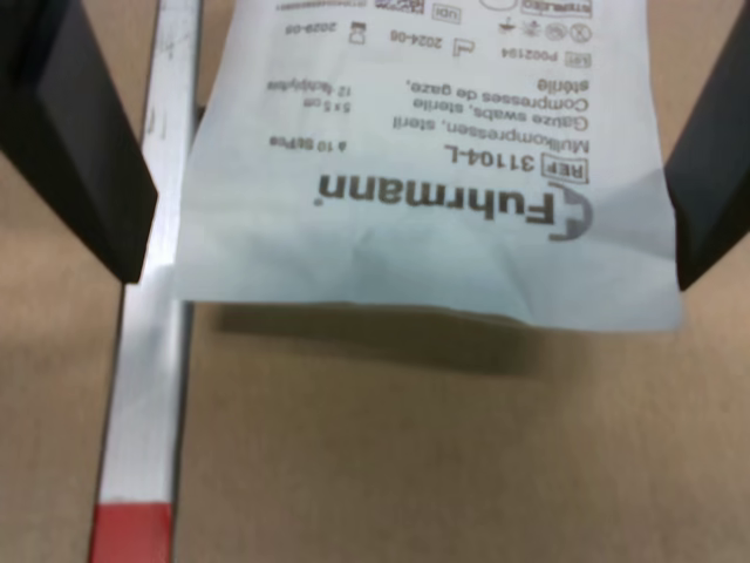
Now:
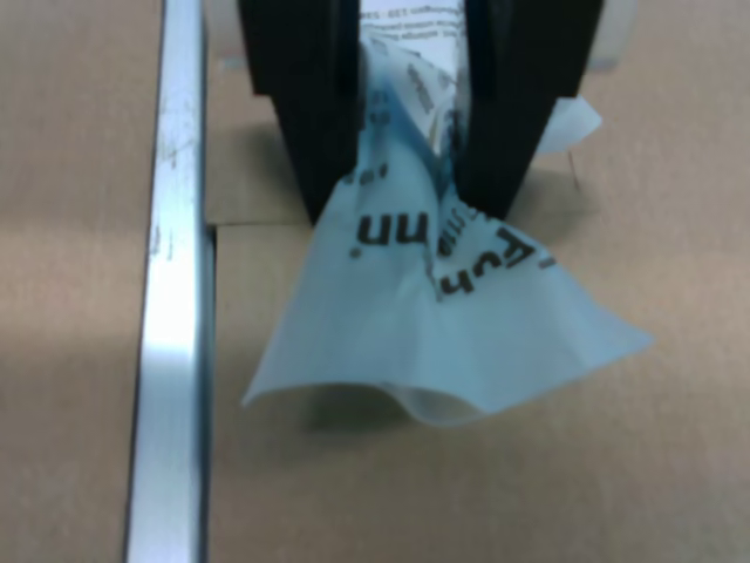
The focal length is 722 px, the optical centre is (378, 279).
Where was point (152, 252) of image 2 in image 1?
[148, 131]
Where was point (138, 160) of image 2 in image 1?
[138, 49]
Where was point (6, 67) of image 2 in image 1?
out of view
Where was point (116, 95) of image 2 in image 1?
out of view
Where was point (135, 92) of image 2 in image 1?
out of view
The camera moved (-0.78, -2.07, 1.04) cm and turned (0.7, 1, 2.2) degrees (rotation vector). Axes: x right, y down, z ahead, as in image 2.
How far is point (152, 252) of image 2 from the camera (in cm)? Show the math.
Same point in image 1: (148, 131)
Lens distortion: small
Without the rotation = (148, 131) rotated by (-0.7, -1, -2.2) degrees = (129, 149)
Disparity in y = 149 − 252 = -103 px
Pixels from centre = 149 − 279 = -130 px
Depth = (focal length × move down − pixels from centre × move ahead) ÷ disparity = (722 × (-2.07) − (-130) × 1.04) ÷ (-103) = (-1494.54 − (-135.2)) ÷ (-103) = -1359.34 ÷ (-103) = 13.2 cm
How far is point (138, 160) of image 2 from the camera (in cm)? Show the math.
Same point in image 1: (138, 49)
Lens distortion: small
Without the rotation = (138, 49) rotated by (-0.7, -1, -2.2) degrees = (116, 67)
Disparity in y = 67 − 160 = -93 px
Pixels from centre = 67 − 279 = -212 px
Depth = (focal length × move down − pixels from centre × move ahead) ÷ disparity = (722 × (-2.07) − (-212) × 1.04) ÷ (-93) = (-1494.54 − (-220.48)) ÷ (-93) = -1274.06 ÷ (-93) = 13.7 cm
